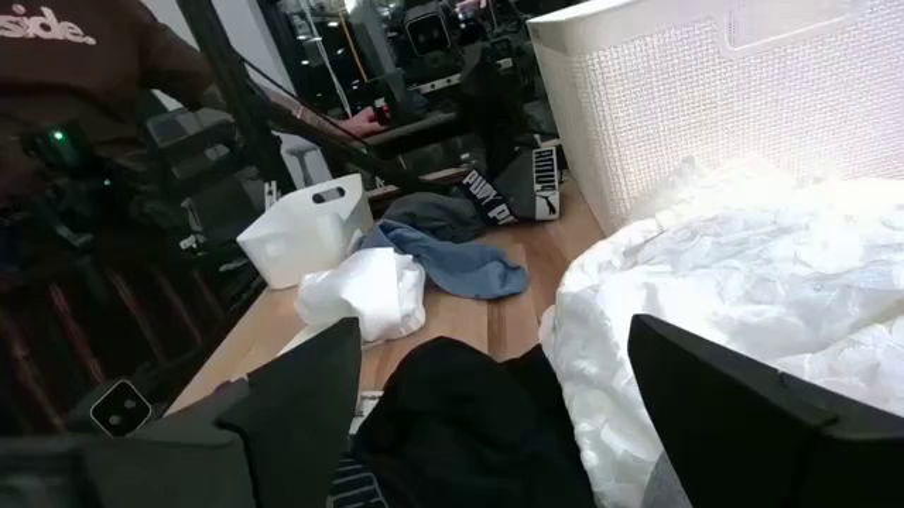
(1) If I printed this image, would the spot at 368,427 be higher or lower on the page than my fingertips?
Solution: The spot at 368,427 is lower in the image.
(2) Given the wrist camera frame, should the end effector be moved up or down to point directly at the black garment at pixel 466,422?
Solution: Looks like down.
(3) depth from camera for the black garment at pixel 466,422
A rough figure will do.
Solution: Depth: 275mm.
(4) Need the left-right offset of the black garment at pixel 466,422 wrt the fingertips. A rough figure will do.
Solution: My estimate is 7mm to the left.
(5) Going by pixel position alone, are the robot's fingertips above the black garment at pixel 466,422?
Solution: Yes.
